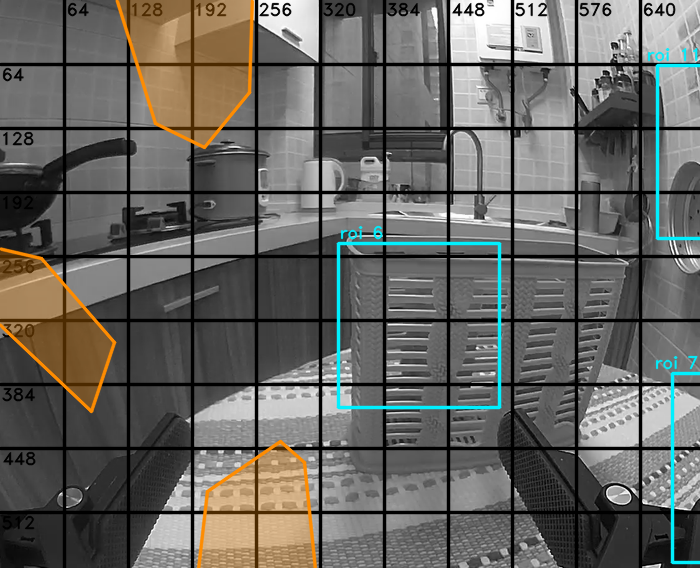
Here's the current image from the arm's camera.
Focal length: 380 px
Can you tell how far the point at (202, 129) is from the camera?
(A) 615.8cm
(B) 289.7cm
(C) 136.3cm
(C)
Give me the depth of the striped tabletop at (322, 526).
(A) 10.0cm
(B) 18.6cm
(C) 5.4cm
(B)
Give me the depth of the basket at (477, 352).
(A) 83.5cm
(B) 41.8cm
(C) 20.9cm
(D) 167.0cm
(C)
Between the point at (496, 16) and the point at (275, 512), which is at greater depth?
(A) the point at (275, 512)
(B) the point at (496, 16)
(B)
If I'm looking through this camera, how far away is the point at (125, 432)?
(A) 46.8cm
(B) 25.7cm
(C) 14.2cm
(A)
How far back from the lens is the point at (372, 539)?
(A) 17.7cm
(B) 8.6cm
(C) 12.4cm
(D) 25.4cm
(A)
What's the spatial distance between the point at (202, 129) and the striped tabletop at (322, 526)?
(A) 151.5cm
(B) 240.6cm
(A)
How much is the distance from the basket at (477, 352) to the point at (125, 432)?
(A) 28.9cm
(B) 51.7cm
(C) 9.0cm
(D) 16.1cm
(B)
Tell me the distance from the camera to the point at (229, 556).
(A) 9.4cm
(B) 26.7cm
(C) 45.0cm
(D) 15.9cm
(D)
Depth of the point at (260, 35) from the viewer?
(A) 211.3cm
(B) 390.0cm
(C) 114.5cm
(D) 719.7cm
(C)
